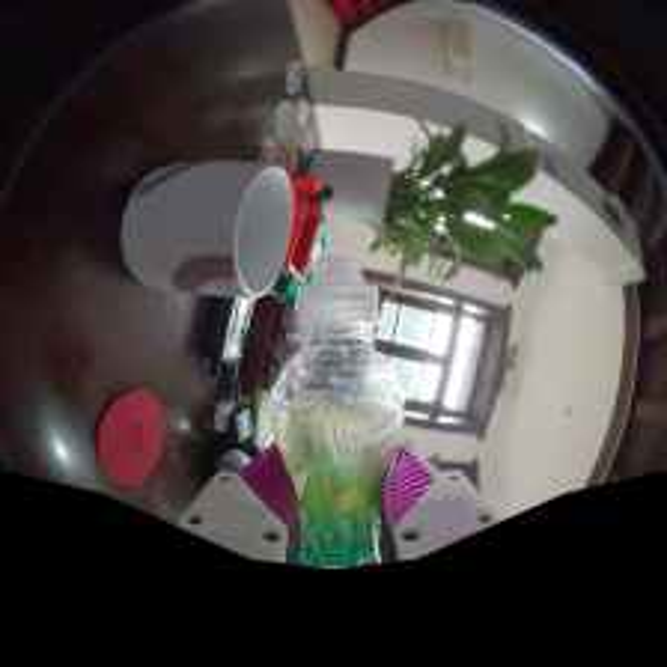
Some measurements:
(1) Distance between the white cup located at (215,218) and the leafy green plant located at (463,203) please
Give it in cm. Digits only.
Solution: 43.0
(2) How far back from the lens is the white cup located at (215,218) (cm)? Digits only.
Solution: 10.5
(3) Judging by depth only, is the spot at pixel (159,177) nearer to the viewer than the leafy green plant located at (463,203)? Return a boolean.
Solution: True
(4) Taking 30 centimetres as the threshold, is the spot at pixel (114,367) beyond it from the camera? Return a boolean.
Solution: False
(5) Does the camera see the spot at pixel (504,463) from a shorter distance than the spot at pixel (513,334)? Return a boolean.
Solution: True
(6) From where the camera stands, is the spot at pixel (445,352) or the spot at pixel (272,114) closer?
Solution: spot at pixel (272,114)
